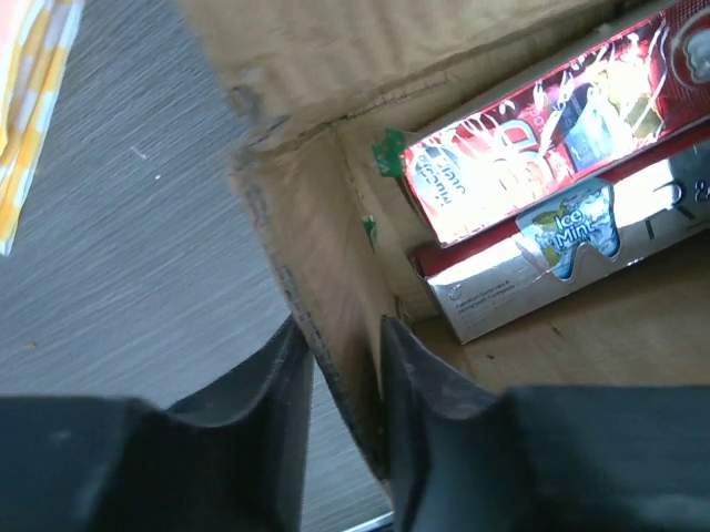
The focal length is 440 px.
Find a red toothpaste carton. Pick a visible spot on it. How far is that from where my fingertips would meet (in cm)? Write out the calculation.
Where the fingertips would meet: pixel (346, 322), depth ≈ 14.9 cm
Red toothpaste carton: pixel (622, 93), depth ≈ 19.9 cm
Forward = object depth - fingertip depth = 19.9 - 14.9 = 5.0 cm
Right of the fingertips ≈ 12.7 cm
Down from the fingertips ≈ -9.9 cm
Total distance = sqrt(forward^2 + right^2 + down^2) = sqrt(5.0^2 + 12.7^2 + (-9.9)^2) = 16.9 cm
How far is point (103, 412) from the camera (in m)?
0.033
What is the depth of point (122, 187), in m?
0.272
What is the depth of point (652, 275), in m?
0.227
